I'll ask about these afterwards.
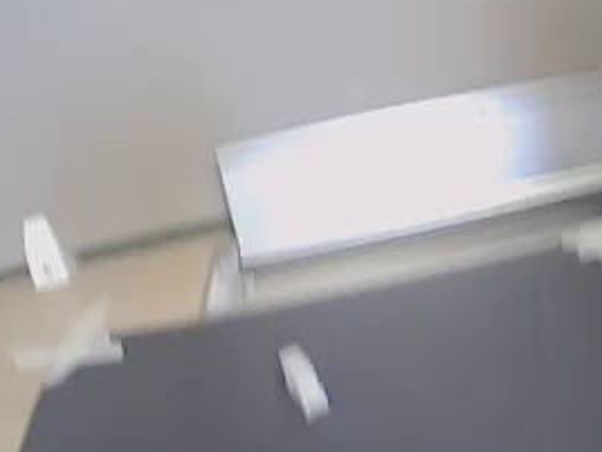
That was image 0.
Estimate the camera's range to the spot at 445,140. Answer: Approximately 46.4 cm
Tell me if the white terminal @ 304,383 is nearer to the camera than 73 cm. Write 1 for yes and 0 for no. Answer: 1
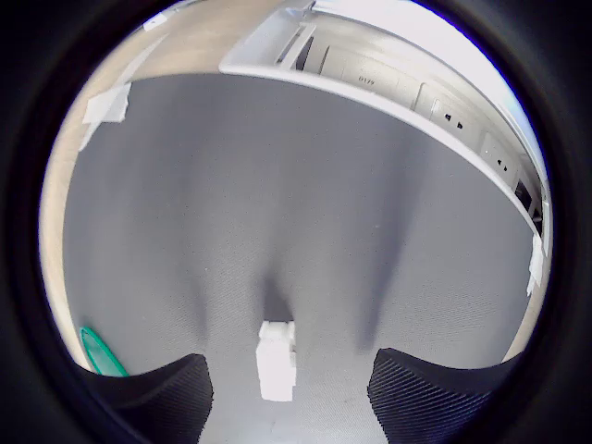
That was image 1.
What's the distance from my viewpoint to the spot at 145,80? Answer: Approximately 9.4 cm
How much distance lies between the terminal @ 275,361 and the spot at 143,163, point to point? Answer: Approximately 9.8 cm
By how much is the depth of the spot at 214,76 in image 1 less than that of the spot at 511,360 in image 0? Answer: 19.8 cm
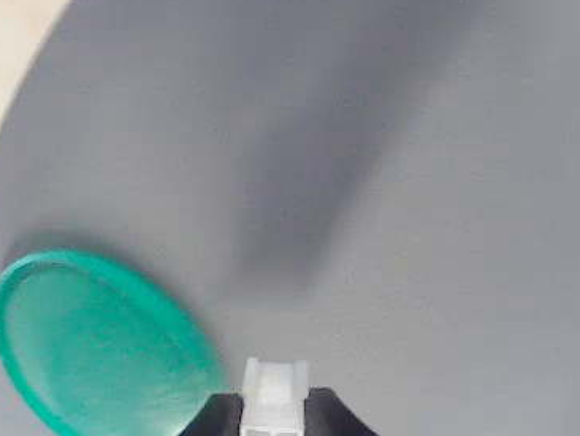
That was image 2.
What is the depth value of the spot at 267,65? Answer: Approximately 10.9 cm
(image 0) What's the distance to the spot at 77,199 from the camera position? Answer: Approximately 50.0 cm
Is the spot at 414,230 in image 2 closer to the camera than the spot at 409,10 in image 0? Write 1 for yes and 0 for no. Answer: 1
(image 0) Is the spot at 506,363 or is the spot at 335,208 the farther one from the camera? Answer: The spot at 335,208
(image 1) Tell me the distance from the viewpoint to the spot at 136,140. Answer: Approximately 9.3 cm
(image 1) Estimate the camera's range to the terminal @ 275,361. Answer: Approximately 6.9 cm
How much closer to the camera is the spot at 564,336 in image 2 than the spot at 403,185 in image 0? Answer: 36.0 cm
